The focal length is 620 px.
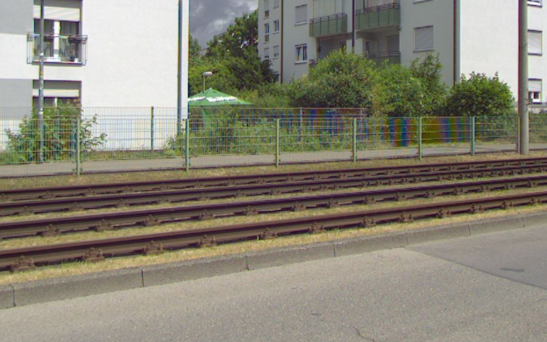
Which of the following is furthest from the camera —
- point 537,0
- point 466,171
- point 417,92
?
point 537,0

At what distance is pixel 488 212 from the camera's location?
8.30m

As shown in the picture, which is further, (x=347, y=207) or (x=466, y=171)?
(x=466, y=171)

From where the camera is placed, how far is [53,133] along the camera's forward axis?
14544mm

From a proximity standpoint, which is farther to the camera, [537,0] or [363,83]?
[537,0]

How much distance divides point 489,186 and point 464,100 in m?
14.7

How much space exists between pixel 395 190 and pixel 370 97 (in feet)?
36.0

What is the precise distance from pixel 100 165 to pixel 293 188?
4324mm

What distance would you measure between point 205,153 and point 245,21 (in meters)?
58.8

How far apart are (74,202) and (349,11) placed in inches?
1300

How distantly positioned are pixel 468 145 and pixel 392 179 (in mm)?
7482

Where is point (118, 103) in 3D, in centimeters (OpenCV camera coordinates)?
(-565, -234, 2206)

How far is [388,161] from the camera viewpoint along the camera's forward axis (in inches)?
617

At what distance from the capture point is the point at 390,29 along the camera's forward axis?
3925 centimetres

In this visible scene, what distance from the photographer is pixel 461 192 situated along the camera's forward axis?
37.6 feet

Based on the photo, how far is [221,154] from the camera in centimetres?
1615

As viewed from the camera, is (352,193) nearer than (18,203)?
No

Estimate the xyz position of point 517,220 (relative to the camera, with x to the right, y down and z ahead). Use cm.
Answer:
(290, 55, 786)

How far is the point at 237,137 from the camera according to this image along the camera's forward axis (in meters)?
18.0

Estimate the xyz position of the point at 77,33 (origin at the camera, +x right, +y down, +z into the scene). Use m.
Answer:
(-6.84, -4.57, 20.65)

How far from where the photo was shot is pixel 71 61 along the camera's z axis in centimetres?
2092

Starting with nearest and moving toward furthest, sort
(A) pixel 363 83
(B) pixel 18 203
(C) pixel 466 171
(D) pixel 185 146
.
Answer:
(B) pixel 18 203 → (D) pixel 185 146 → (C) pixel 466 171 → (A) pixel 363 83

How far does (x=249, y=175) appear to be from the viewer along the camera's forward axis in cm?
1310
